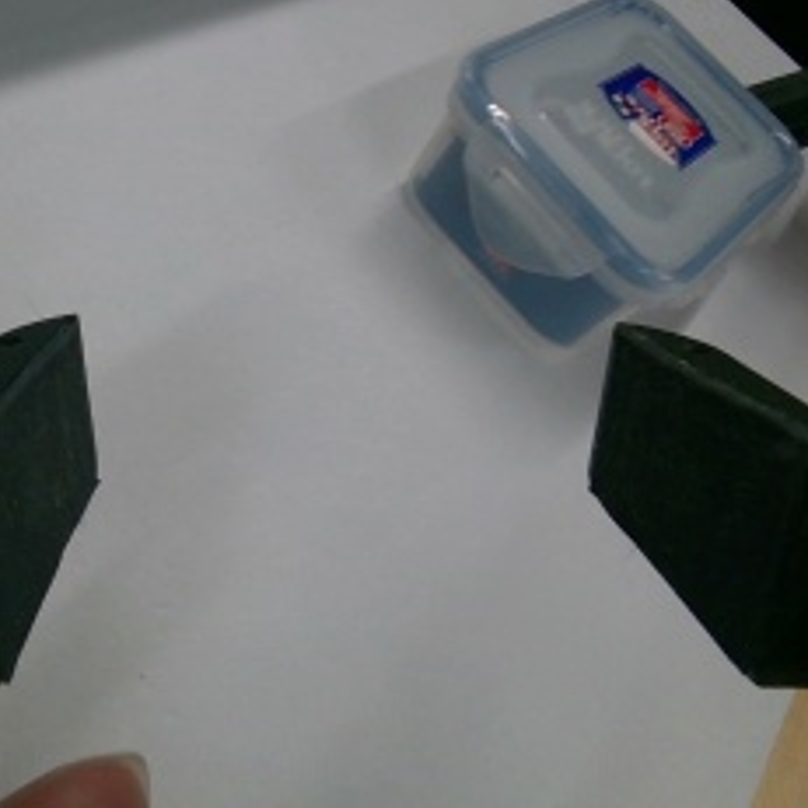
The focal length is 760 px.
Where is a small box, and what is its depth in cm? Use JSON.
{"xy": [610, 169], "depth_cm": 21.4}
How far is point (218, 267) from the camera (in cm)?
21.4
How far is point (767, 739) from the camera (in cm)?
20.8
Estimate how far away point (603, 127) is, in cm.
22.2
